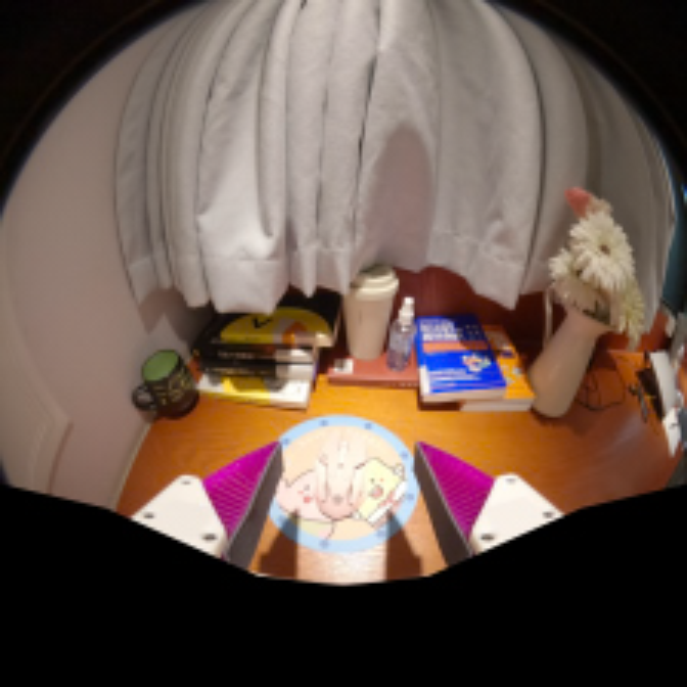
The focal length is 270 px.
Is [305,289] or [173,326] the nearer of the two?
[305,289]

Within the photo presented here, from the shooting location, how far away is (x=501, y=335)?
508mm

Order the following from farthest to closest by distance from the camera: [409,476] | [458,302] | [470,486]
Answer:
[458,302] → [409,476] → [470,486]

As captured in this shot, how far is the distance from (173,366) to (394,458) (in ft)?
1.216

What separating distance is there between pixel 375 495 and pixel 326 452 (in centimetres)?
8.9

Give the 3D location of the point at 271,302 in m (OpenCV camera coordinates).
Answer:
(-0.085, -0.047, 0.304)

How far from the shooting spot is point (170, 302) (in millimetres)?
439

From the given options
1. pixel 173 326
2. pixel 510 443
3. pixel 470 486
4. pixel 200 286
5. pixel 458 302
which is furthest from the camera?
pixel 458 302

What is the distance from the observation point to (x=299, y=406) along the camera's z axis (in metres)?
0.421

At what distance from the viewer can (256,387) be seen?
0.434 m

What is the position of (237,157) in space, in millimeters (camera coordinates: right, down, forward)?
(-121, -211, 233)

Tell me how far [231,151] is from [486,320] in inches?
22.46

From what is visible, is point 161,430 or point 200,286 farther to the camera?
point 161,430

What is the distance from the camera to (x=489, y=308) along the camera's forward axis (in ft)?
1.710

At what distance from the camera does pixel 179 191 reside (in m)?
0.234

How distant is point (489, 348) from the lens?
448 mm

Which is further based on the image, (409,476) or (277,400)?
(277,400)

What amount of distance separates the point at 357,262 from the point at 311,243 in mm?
72

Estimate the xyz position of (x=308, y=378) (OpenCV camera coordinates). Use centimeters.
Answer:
(-5.9, 5.9, 43.4)

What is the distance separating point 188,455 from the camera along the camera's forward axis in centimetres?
34.8

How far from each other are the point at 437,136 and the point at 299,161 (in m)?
0.210

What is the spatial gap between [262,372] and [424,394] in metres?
0.267

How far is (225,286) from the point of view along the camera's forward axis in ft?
0.953
